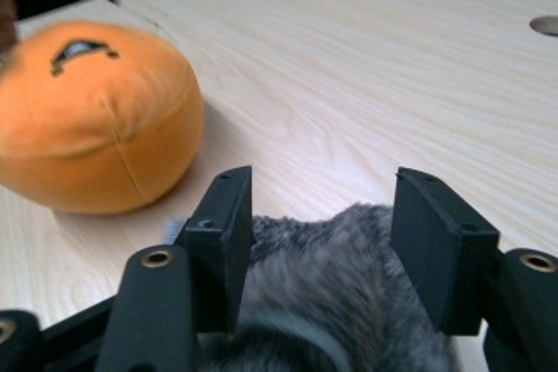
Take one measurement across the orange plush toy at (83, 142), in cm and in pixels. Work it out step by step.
Physical span ≈ 10.3 cm
Edges: (66, 210), (112, 27)
Span in pixels = √((112 − 66)² + (210 − 27)²) = 189 px
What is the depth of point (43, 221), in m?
0.237
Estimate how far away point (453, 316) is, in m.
0.073
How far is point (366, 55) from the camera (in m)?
0.349
